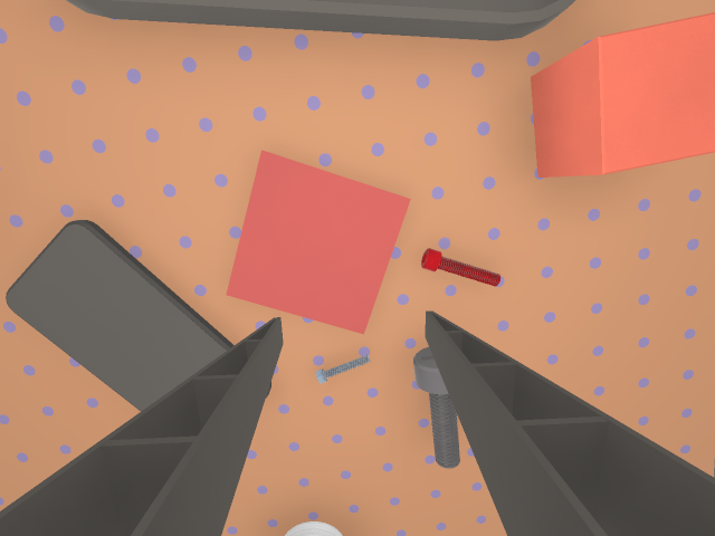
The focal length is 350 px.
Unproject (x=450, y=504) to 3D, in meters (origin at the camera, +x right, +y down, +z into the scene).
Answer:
(0.067, 0.169, 0.248)

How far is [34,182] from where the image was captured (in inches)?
7.51

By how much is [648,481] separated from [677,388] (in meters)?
0.223

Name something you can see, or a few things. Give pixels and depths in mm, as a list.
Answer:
- tile [315, 242]: 197 mm
- bolt [340, 369]: 215 mm
- phone [113, 315]: 201 mm
- cube [628, 101]: 140 mm

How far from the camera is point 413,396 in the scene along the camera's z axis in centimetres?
22.8

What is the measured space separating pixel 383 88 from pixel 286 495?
0.880 feet

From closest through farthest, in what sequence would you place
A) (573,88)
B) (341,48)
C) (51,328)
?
(573,88)
(341,48)
(51,328)

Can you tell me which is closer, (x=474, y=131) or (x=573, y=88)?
(x=573, y=88)

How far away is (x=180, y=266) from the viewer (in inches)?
8.01

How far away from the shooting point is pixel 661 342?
0.223 meters

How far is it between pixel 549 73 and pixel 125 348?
27.3cm

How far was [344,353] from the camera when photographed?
219 millimetres

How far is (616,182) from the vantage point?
19.9 centimetres

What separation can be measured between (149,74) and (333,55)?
96 mm

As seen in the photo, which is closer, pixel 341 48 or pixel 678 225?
pixel 341 48

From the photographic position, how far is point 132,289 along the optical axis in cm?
19.8

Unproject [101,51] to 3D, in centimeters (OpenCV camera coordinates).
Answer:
(-13.1, -11.0, 17.7)

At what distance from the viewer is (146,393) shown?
21.3 cm
